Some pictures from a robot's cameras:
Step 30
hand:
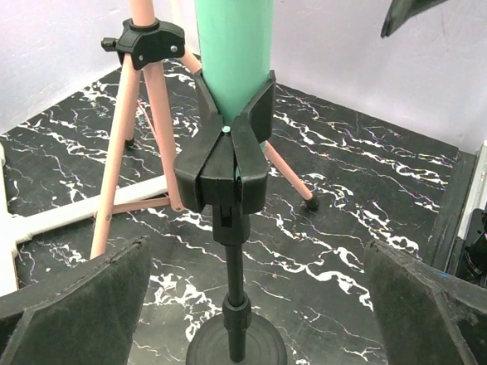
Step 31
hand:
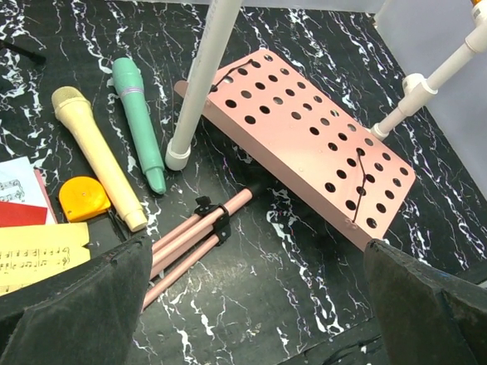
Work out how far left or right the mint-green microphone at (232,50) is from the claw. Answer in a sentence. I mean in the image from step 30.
The TCP must translate sideways to align with the mint-green microphone at (232,50), by 1.1cm left.
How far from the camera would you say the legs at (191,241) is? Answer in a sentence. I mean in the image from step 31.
The picture puts the legs at (191,241) at a depth of 49.1cm.
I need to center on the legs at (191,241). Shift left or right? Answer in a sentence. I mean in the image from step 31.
With the gripper as reference, the legs at (191,241) sit to the left.
